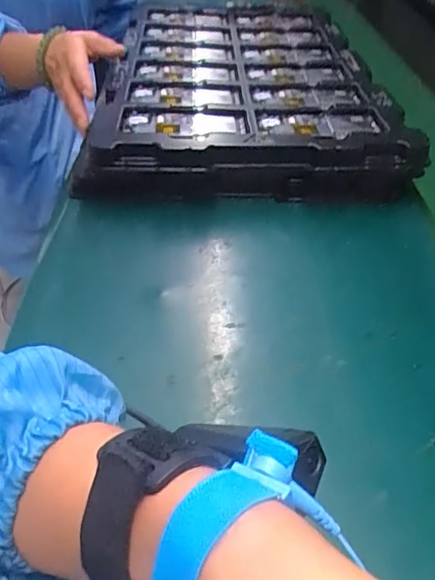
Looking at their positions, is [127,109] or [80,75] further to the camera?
[80,75]

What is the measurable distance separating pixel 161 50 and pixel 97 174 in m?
0.358

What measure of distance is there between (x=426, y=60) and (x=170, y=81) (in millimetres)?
922

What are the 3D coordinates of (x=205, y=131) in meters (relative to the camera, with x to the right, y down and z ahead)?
(-0.012, -0.162, 0.552)

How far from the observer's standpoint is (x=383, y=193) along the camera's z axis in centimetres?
54.2

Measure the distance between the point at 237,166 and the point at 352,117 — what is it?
0.504 feet

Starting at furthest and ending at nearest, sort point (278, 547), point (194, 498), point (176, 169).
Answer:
1. point (176, 169)
2. point (194, 498)
3. point (278, 547)

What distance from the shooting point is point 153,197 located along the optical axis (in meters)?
0.542

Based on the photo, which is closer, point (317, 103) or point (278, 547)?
point (278, 547)

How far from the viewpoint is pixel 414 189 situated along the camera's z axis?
555 mm

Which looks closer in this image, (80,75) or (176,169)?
(176,169)

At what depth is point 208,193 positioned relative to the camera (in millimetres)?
538

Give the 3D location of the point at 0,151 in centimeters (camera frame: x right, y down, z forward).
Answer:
(-38.7, -24.6, 96.9)

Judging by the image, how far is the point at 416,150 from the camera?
1.712 feet

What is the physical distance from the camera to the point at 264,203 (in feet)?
1.785

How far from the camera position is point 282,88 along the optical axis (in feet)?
2.226

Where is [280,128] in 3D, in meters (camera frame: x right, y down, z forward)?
(0.068, -0.175, 0.581)

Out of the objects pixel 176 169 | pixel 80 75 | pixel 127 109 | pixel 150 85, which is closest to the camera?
pixel 176 169

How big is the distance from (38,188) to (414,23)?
0.935 meters

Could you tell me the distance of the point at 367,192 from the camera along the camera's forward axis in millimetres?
535

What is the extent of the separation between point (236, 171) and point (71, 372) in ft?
1.114

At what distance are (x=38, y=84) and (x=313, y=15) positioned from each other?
0.505m

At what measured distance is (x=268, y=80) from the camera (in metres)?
0.725
